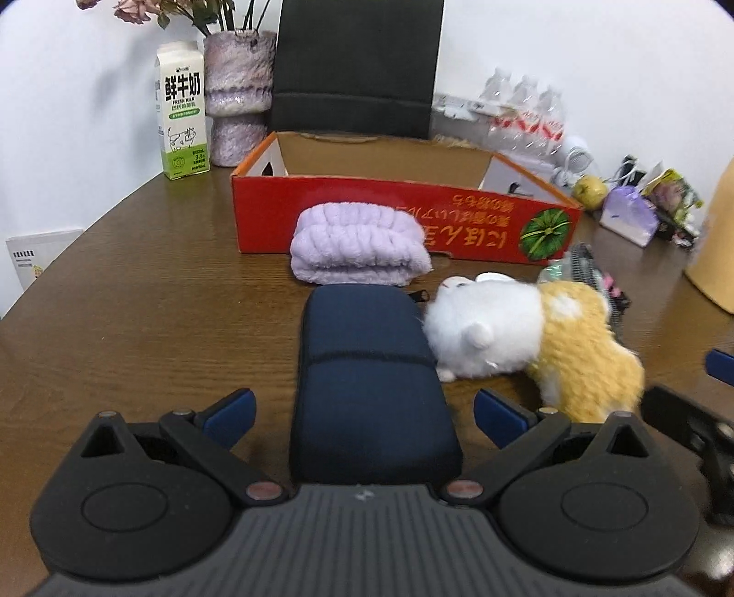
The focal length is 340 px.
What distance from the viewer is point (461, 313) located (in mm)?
173

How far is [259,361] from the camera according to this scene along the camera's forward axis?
193 mm

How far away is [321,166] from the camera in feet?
1.492

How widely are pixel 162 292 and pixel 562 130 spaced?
0.731m

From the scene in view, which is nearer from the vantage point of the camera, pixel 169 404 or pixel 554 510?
pixel 554 510

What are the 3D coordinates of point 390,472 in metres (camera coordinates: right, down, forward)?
(0.009, 0.060, 0.113)

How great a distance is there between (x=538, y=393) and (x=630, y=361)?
0.205ft

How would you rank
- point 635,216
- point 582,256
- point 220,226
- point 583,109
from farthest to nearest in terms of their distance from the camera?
point 583,109
point 635,216
point 220,226
point 582,256

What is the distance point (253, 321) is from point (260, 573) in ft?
0.638

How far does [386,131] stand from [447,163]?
0.394 feet

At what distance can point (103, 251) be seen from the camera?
11.01 inches

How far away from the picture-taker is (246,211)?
0.849 ft

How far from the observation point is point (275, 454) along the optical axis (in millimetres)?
147

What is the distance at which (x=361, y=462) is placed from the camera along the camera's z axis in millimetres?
116

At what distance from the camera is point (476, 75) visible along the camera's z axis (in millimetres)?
532

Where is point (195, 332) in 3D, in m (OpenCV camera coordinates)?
(-0.112, 0.017, 0.206)

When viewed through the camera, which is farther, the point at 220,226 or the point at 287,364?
the point at 220,226

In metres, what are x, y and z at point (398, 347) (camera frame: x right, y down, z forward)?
(0.016, 0.021, 0.169)

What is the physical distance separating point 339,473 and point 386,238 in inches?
6.55

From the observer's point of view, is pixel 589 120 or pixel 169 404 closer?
pixel 169 404

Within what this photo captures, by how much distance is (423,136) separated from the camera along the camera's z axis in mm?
508

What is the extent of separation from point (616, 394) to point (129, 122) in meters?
0.862

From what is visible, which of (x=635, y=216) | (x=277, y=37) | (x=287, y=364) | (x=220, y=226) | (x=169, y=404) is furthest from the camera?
(x=635, y=216)
